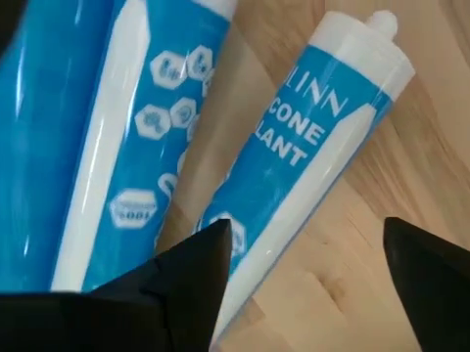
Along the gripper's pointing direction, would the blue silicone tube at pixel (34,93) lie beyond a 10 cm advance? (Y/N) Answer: N
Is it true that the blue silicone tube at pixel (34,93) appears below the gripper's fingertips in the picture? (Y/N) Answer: N.
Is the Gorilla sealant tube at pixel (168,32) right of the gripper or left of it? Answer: My answer: left.
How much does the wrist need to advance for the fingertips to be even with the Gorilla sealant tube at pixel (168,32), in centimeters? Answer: About 4.8 cm along the axis.
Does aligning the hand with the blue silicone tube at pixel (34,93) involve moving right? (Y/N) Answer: N
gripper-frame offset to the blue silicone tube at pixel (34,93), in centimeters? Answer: Shift 12.1 cm to the left, 4.3 cm up and 4.8 cm forward.
